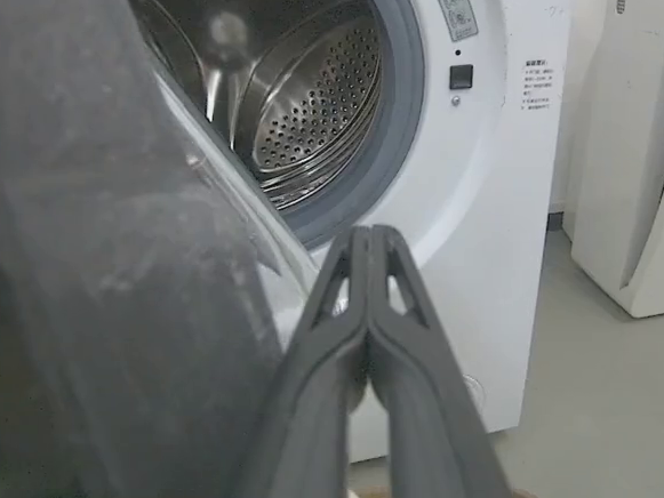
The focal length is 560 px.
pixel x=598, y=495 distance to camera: 65.1 centimetres
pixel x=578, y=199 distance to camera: 100.9 centimetres
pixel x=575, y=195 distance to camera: 109.4 centimetres
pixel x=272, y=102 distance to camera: 84.4 centimetres
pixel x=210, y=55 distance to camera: 80.4 centimetres
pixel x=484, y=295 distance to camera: 59.5 centimetres
